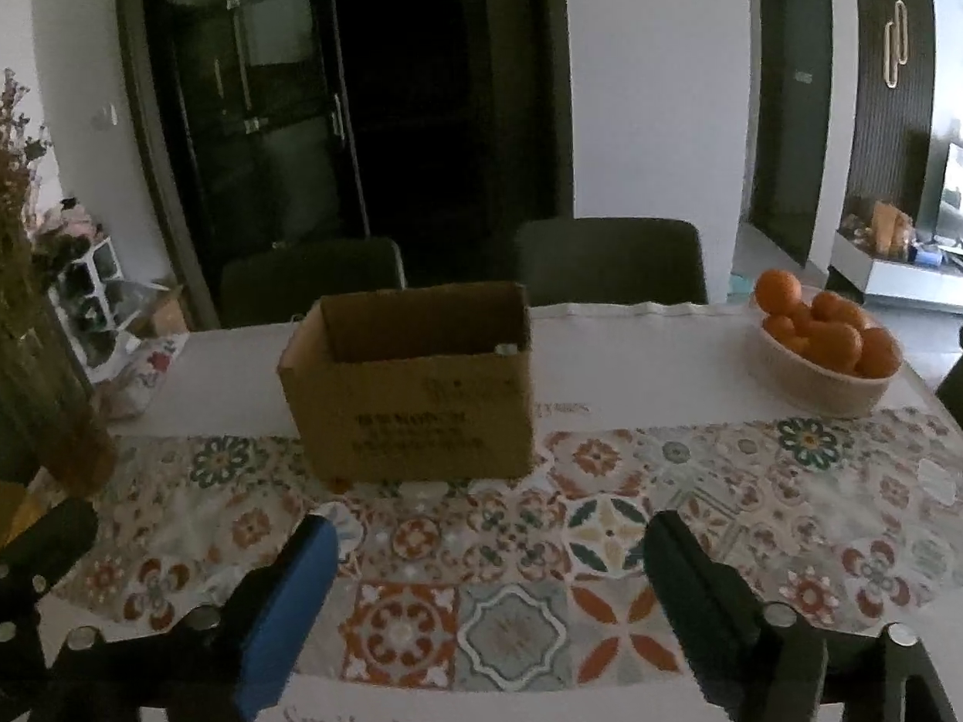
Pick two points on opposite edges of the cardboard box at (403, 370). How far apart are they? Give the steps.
Physical size ≈ 20.6 cm
Opposite edges: (401, 290), (408, 479)
Apparent size = √((408 − 401)² + (479 − 290)²) = 189 px
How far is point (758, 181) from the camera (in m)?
2.96
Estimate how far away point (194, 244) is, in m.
1.64
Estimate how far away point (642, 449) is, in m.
0.51
